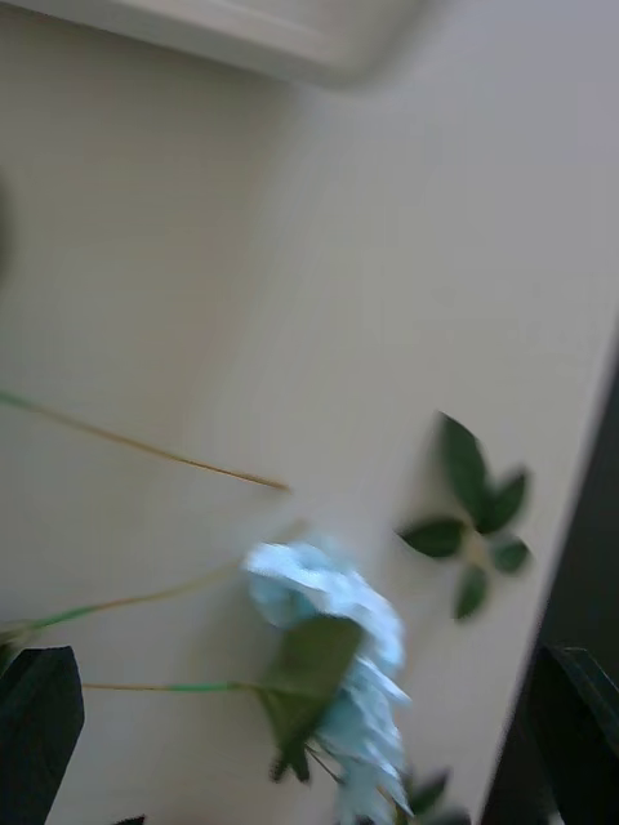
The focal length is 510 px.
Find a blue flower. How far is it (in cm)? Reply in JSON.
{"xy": [360, 728], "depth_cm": 27.4}
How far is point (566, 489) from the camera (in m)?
0.394
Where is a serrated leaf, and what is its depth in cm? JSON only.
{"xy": [428, 536], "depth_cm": 35.4}
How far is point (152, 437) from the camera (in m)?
0.300
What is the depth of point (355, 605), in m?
0.285
